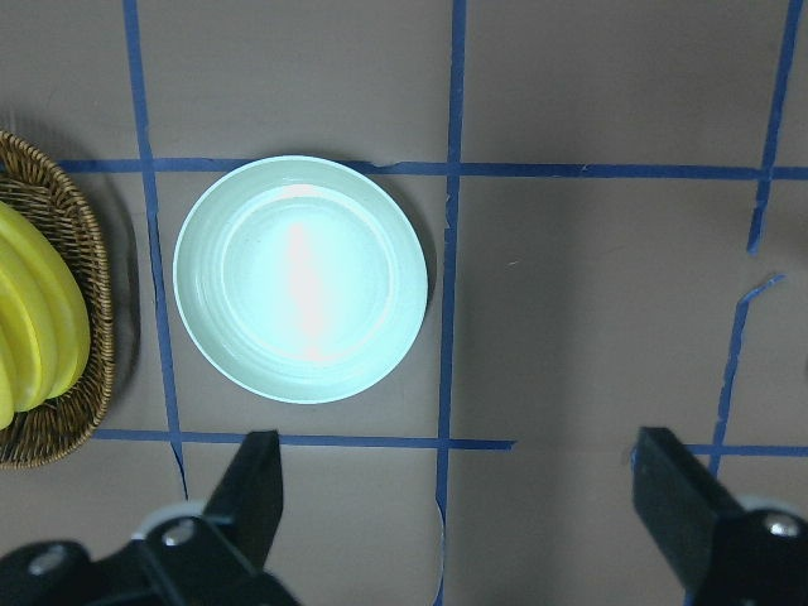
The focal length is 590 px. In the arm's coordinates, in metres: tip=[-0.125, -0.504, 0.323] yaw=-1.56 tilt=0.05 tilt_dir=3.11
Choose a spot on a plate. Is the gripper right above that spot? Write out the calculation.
Plate: pixel (301, 268)
Where the gripper would land: (438, 249)
Gap right in the picture ≈ -0.110 m
Gap up in the picture ≈ -0.014 m
Picture right, in the arm's axes = (cos(yaw), sin(yaw)) = (cos(-1.56), sin(-1.56)) = (0.011, -1.000)
Picture up, in the arm's axes = (-sin(yaw), cos(yaw)) = (1.000, 0.011)
Move = gap right * picture right + gap up * picture up = -0.110 * (0.011, -1.000) + (-0.014) * (1.000, 0.011) = (-0.015, 0.110) m
New position = tip + move = (-0.125, -0.504) + (-0.015, 0.110) = (-0.140, -0.394) m
Length of the move = sqrt((-0.015)^2 + 0.110^2) = 0.111 m
Lined up (within 0.02 m)? 0.111 >= 0.02, so no
